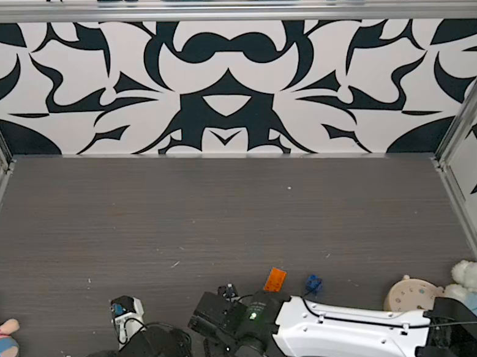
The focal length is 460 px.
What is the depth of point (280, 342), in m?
0.572
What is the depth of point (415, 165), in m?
1.243
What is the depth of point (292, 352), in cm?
58.2
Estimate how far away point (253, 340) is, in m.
0.596
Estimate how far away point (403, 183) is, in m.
1.240
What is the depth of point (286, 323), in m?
0.577
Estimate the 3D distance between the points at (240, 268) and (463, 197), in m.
0.645
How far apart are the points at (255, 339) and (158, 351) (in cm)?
12.7
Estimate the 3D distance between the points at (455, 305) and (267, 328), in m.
0.215
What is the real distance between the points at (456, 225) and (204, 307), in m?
0.776
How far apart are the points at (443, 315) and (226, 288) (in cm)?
37.4
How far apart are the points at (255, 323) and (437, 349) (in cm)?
21.1
